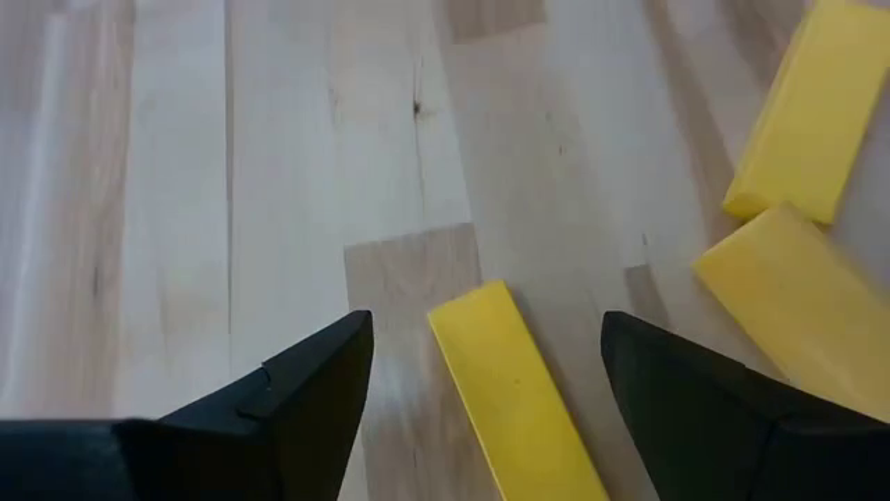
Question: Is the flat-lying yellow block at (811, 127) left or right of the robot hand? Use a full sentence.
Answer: The lateral correction needed for the flat-lying yellow block at (811, 127) is to the right.

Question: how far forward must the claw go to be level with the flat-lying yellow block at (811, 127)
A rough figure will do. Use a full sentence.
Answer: Along the gripper's pointing direction, the flat-lying yellow block at (811, 127) lies ahead of the fingertips by 4 cm.

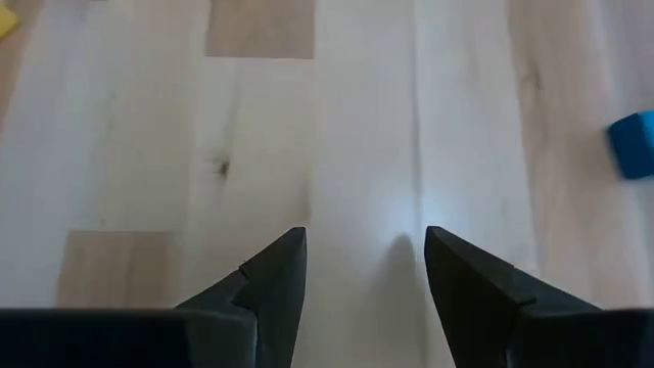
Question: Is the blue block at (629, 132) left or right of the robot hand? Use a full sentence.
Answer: The lateral correction needed for the blue block at (629, 132) is to the right.

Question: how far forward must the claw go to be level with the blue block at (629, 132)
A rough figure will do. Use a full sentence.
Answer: Along the gripper's pointing direction, the blue block at (629, 132) lies ahead of the fingertips by 3 cm.

